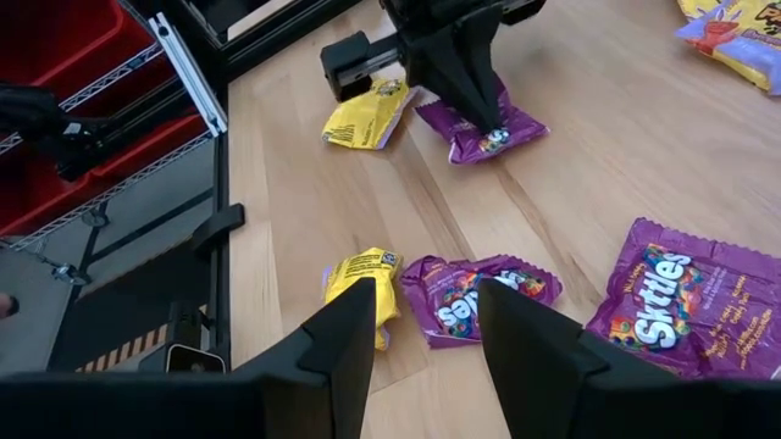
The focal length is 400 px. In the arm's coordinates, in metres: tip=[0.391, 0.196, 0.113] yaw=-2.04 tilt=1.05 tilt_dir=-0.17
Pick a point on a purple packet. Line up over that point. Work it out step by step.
Purple packet: at (441, 281)
Where the gripper would land: (522, 383)
Offset right in the image: about -0.032 m
Offset up in the image: about 0.056 m
Image right, in the arm's axes = (cos(yaw), sin(yaw)) = (cos(-2.04), sin(-2.04)) = (-0.452, -0.892)
Image up, in the arm's axes = (-sin(yaw), cos(yaw)) = (0.892, -0.452)
Move = offset right * image right + offset up * image up = -0.032 * (-0.452, -0.892) + 0.056 * (0.892, -0.452) = (0.064, 0.003) m
Goal = tip + move = (0.391, 0.196) + (0.064, 0.003) = (0.455, 0.199) m
Distance to move = sqrt(0.064^2 + 0.003^2) = 0.064 m
Lined up before moving (within 0.02 m)? 0.064 >= 0.02, so no
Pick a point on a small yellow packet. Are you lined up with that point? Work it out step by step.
Small yellow packet: at (375, 264)
Where the gripper would land: (522, 383)
Offset right in the image: about -0.070 m
Offset up in the image: about 0.071 m
Image right, in the arm's axes = (cos(yaw), sin(yaw)) = (cos(-2.04), sin(-2.04)) = (-0.452, -0.892)
Image up, in the arm's axes = (-sin(yaw), cos(yaw)) = (0.892, -0.452)
Move = offset right * image right + offset up * image up = -0.070 * (-0.452, -0.892) + 0.071 * (0.892, -0.452) = (0.095, 0.030) m
Goal = tip + move = (0.391, 0.196) + (0.095, 0.030) = (0.486, 0.226) m
Distance to move = sqrt(0.095^2 + 0.030^2) = 0.100 m
Lined up (within 0.02 m)? 0.100 >= 0.02, so no
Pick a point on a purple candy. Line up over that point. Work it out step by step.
Purple candy: at (476, 146)
Where the gripper would land: (522, 383)
Offset right in the image: about 0.001 m
Offset up in the image: about 0.155 m
Image right, in the arm's axes = (cos(yaw), sin(yaw)) = (cos(-2.04), sin(-2.04)) = (-0.452, -0.892)
Image up, in the arm's axes = (-sin(yaw), cos(yaw)) = (0.892, -0.452)
Move = offset right * image right + offset up * image up = 0.001 * (-0.452, -0.892) + 0.155 * (0.892, -0.452) = (0.138, -0.071) m
Goal = tip + move = (0.391, 0.196) + (0.138, -0.071) = (0.529, 0.125) m
Distance to move = sqrt(0.138^2 + (-0.071)^2) = 0.155 m
Lined up before moving (within 0.02 m)? 0.155 >= 0.02, so no
